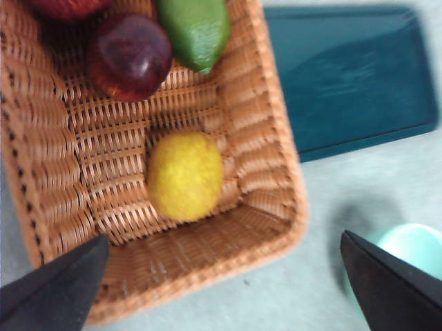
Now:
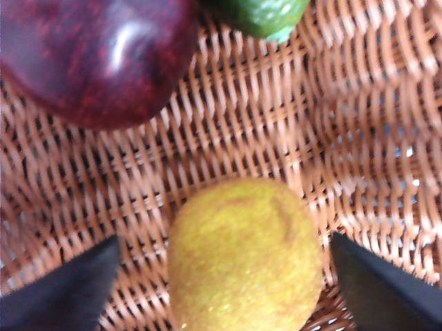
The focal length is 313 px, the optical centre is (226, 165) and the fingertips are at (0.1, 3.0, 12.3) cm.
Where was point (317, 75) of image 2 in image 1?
[223, 96]
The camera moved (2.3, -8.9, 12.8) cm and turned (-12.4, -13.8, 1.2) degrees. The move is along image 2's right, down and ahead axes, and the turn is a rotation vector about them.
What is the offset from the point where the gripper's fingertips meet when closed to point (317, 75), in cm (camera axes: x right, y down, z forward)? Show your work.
Match in image 1: (223, 96)
Lens distortion: small
Corrected for the turn = (223, 96) rotated by (12.4, 13.8, -1.2) degrees = (300, 16)
Disparity in y = 16 - 75 = -59 px
Pixels from centre = 16 - 165 = -149 px
Depth = (focal length × move down - pixels from centre × move ahead) / disparity = (313 × (-8.9) - (-149) × 12.8) / (-59) = (-2785.7 - (-1907.2)) / (-59) = -878.5 / (-59) = 14.9 cm
Right of the camera = (x - centre x) × depth / focal length = (317 - 226) × 14.9 / 313 = 4.3 cm
Down from the camera = (y - centre y) × depth / focal length = (75 - 165) × 14.9 / 313 = -4.3 cm
Offset = (right, down, depth) - fingertips = (4.3, -4.3, 14.9) - (0.1, 3.0, 12.3) = (4.2, -7.3, 2.6) cm
Between the fingers? no
